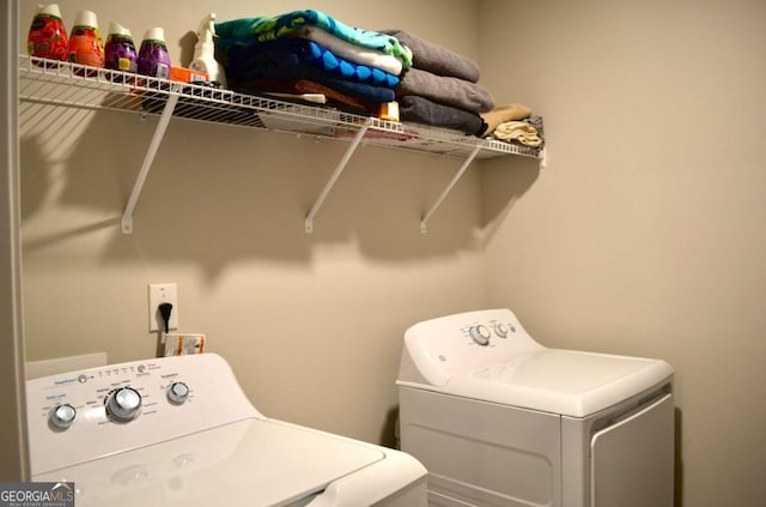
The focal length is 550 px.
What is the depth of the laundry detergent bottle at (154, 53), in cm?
119.6
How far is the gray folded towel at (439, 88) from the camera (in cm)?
172.5
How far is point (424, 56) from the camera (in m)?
1.739
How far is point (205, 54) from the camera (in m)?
1.376
